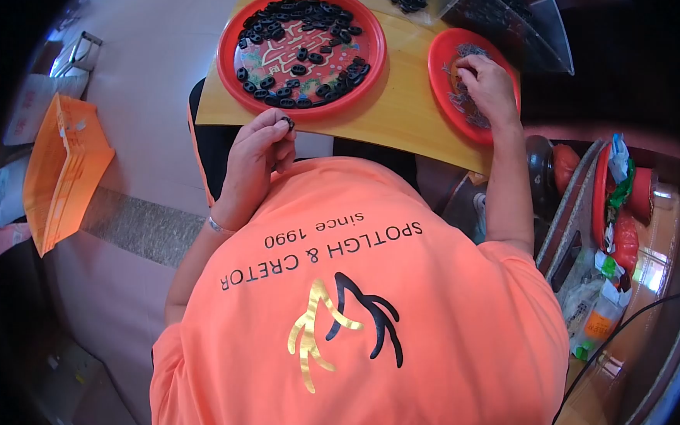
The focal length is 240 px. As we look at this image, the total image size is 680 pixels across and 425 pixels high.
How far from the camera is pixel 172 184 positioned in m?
0.962

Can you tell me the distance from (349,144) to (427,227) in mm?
344

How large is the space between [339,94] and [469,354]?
34.0cm

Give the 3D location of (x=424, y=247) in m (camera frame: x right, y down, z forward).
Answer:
(0.068, 0.027, 0.181)

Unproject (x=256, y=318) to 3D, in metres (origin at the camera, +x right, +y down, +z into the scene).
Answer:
(-0.061, 0.074, 0.150)

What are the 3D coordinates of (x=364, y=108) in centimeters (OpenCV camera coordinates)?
(3.5, -15.7, 33.2)

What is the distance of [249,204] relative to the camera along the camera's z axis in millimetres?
250

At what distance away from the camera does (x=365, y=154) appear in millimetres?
479

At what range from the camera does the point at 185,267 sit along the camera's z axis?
0.892ft

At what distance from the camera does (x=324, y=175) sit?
0.278 m

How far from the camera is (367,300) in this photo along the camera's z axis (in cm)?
15.5

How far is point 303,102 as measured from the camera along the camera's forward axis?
30.9 centimetres

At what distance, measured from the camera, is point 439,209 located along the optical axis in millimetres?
1002

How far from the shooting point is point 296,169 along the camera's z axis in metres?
0.315
